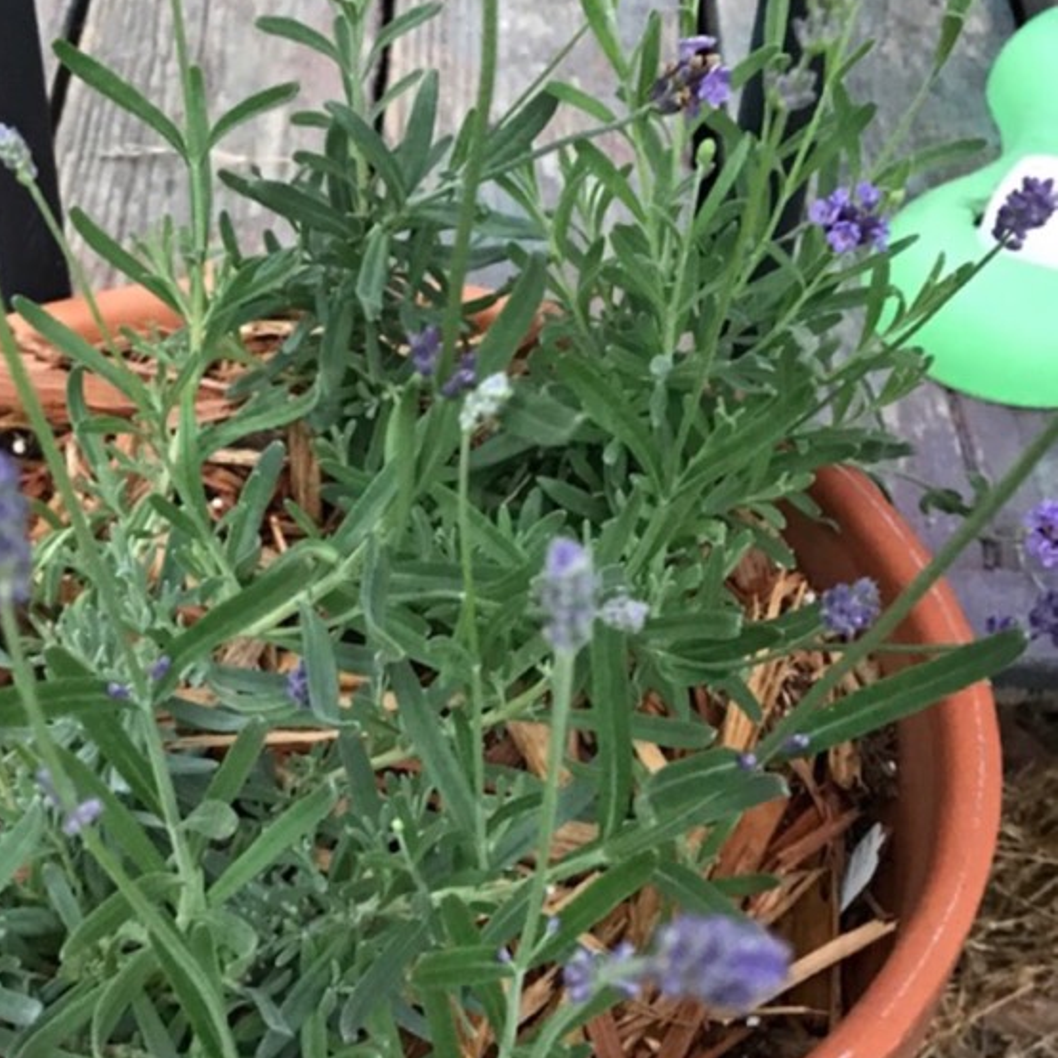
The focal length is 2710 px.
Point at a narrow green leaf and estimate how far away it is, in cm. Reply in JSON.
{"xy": [913, 690], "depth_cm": 58.8}
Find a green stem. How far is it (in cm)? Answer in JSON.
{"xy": [541, 848], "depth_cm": 48.5}
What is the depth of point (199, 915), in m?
0.557
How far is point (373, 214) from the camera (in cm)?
72.6
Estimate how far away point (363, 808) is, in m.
0.609
